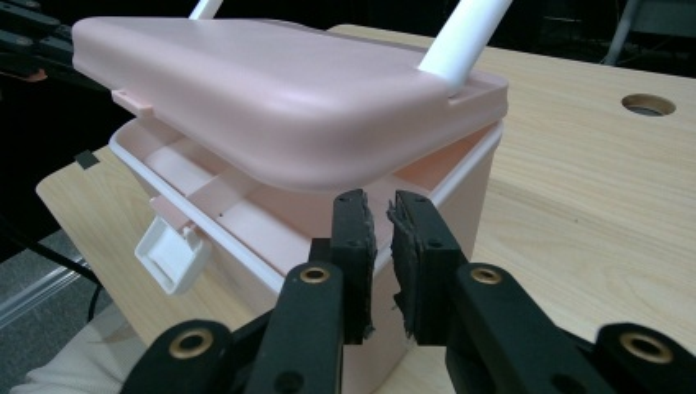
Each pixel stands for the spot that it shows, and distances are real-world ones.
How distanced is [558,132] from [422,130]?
0.331m

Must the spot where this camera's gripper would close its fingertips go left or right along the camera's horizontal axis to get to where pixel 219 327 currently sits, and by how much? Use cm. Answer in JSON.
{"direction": "left", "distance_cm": 3.0}

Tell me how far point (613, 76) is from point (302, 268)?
54.7 centimetres

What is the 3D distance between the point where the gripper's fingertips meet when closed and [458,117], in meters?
0.070

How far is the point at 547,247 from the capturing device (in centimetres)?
28.4

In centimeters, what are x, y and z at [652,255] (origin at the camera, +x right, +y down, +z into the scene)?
(23.1, 4.4, 26.7)

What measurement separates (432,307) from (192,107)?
0.398 feet

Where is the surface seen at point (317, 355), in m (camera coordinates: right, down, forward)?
(-0.004, 0.023, 0.052)

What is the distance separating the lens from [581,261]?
0.271 meters

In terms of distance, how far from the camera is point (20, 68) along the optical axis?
0.226 m

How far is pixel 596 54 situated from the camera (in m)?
1.717

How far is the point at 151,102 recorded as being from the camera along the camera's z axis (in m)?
0.169

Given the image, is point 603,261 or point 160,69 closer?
point 160,69

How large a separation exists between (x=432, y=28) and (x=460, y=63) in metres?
1.687

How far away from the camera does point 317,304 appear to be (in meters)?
0.063

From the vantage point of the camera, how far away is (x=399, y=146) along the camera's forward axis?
0.115m

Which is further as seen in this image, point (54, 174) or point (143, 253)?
point (54, 174)

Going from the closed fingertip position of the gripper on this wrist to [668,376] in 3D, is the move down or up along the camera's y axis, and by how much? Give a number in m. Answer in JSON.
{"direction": "down", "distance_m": 0.017}

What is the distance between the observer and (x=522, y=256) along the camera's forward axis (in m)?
0.280

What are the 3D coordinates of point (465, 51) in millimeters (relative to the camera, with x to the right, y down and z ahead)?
(48, -59, 142)

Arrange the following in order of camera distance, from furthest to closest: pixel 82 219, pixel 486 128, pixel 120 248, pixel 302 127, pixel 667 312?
pixel 82 219 > pixel 120 248 > pixel 667 312 > pixel 486 128 > pixel 302 127

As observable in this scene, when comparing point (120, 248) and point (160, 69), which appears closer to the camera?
point (160, 69)

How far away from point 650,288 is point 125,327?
46.4 centimetres

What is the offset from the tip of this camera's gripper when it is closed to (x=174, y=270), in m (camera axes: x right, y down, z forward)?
(-0.100, 0.030, 0.075)

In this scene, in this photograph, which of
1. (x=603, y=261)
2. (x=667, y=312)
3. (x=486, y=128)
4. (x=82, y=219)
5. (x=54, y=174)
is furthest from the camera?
(x=54, y=174)

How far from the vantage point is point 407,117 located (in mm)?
117

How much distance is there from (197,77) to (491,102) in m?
0.132
